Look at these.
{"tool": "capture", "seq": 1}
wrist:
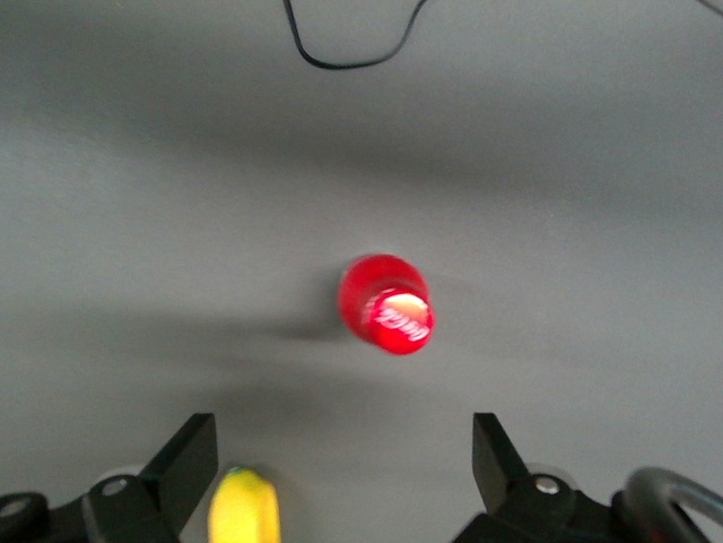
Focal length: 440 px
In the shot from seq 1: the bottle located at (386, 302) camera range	0.186 m
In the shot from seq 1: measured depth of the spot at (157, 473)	0.106 m
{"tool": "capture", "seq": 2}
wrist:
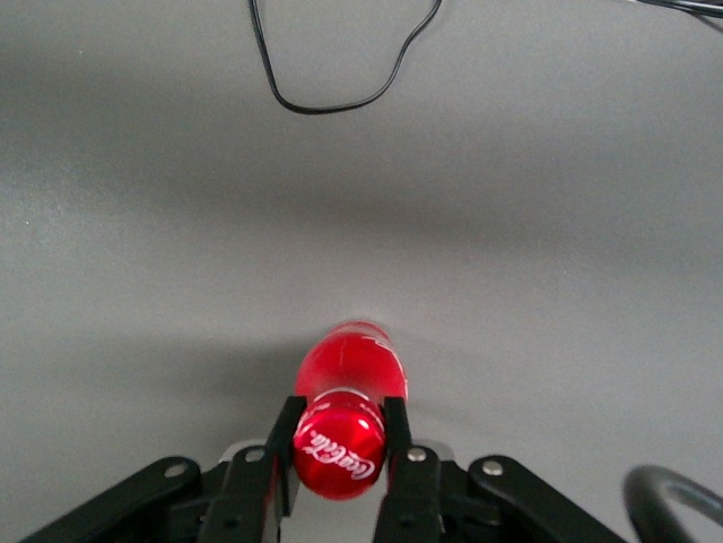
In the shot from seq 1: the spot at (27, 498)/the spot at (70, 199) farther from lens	The spot at (70, 199)
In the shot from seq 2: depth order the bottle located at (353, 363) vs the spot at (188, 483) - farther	The bottle located at (353, 363)
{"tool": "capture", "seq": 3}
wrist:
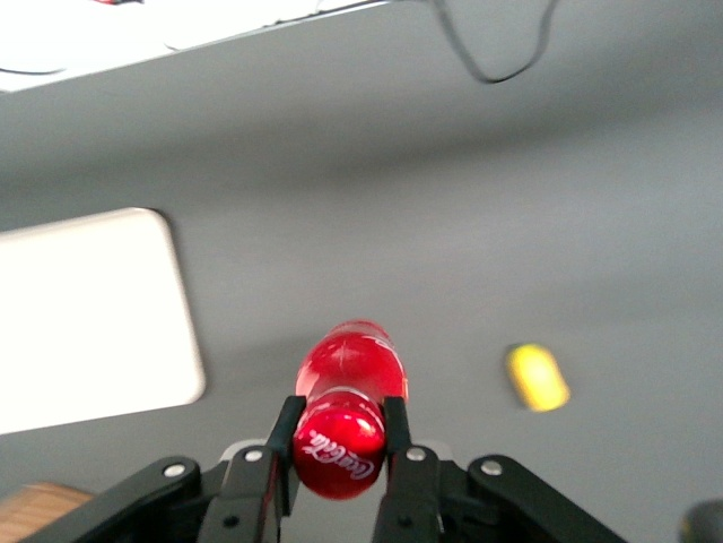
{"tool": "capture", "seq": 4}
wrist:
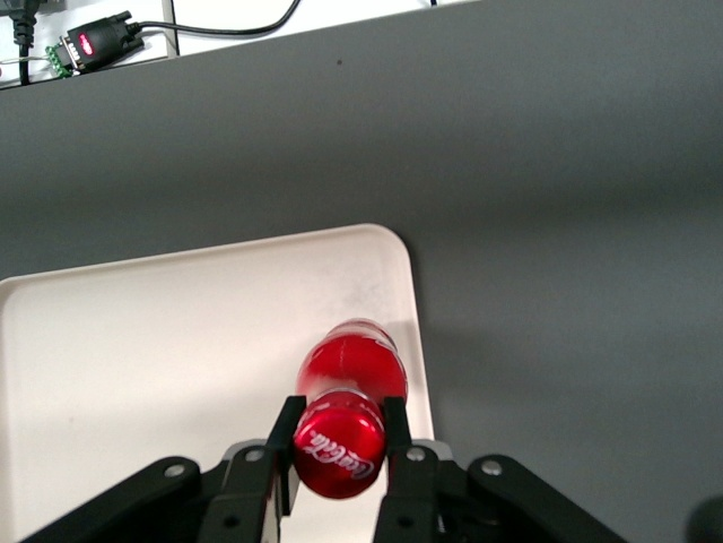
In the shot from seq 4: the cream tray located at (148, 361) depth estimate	0.361 m
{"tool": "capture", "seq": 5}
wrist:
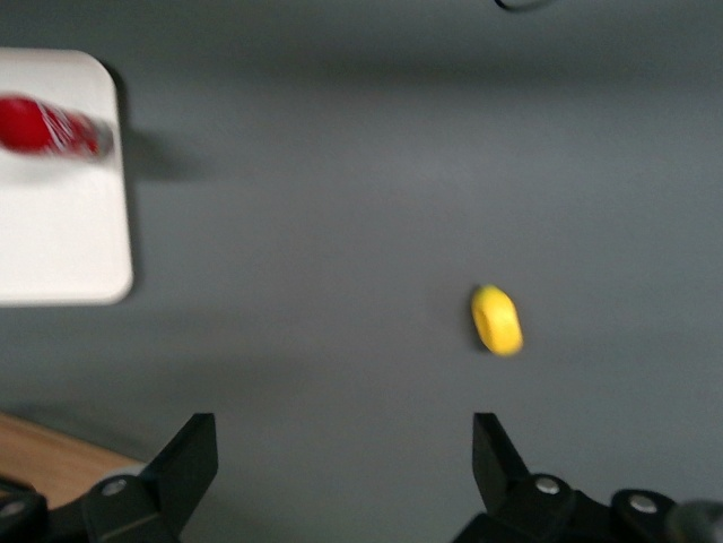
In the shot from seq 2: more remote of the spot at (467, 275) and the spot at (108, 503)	The spot at (467, 275)
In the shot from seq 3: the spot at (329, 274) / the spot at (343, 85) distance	0.233 m
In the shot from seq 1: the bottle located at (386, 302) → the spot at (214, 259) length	0.198 m
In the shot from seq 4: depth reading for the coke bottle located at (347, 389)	0.132 m
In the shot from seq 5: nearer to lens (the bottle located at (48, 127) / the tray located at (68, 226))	The bottle
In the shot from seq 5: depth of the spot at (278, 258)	0.512 m
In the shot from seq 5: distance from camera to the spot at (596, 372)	0.586 m
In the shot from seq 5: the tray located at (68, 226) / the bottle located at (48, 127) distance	0.138 m
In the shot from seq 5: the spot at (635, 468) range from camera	0.618 m
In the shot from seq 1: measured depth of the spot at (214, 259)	0.336 m
